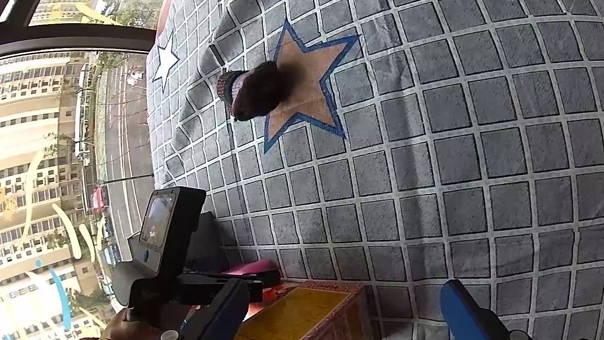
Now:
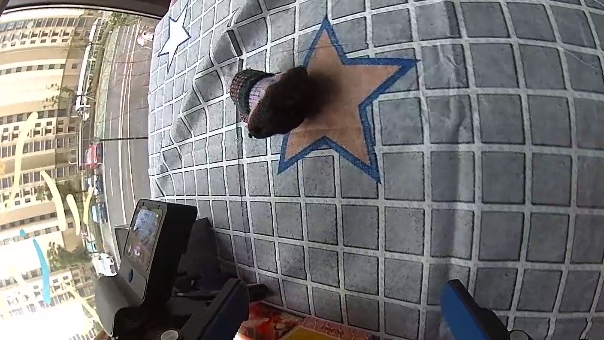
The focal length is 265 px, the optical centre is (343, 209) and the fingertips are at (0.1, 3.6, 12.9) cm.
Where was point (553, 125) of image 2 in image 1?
[481, 55]
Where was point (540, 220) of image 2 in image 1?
[491, 137]
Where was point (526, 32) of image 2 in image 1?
out of view
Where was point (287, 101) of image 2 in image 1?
[263, 89]
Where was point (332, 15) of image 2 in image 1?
[291, 17]
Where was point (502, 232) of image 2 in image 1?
[456, 154]
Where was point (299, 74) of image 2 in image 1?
[270, 67]
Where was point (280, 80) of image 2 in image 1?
[255, 71]
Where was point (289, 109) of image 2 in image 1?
[265, 95]
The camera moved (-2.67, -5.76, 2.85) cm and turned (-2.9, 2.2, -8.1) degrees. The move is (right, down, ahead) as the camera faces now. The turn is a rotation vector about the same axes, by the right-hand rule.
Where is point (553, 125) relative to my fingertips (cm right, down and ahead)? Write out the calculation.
Match in image 1: (481, 55)
Lens distortion: too large to triangulate
Estimated depth ≈ 13.8 cm
Right of the camera ≈ 14.9 cm
Down from the camera ≈ -6.0 cm
Offset = (right, down, depth) − fingertips = (14.9, -6.0, 13.8) − (0.1, 3.6, 12.9) = (14.8, -9.6, 0.9) cm
If I closed now, would that point be between the fingertips? no
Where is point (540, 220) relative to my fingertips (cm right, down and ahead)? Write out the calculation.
Match in image 1: (491, 137)
Lens distortion: too large to triangulate
Estimated depth ≈ 15.5 cm
Right of the camera ≈ 14.4 cm
Down from the camera ≈ 0.8 cm
Offset = (right, down, depth) − fingertips = (14.4, 0.8, 15.5) − (0.1, 3.6, 12.9) = (14.3, -2.8, 2.6) cm
If I closed now, would that point be between the fingertips? no
